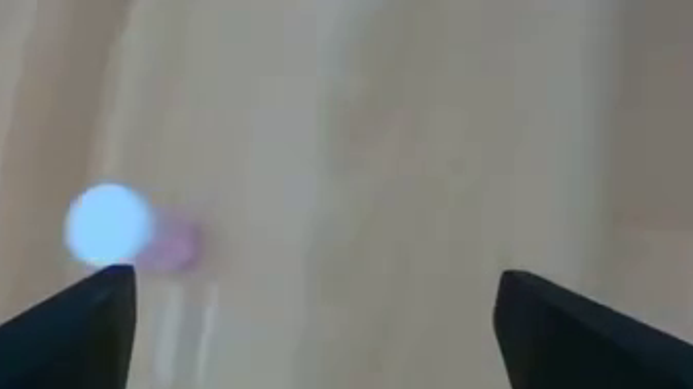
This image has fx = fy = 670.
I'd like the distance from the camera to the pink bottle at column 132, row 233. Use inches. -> 8.0
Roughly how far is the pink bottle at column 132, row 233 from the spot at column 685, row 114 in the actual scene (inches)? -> 9.2
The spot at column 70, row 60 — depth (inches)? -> 13.1
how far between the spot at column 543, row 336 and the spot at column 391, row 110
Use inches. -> 7.0
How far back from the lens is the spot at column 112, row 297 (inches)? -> 3.5
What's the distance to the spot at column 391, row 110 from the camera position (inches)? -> 10.4
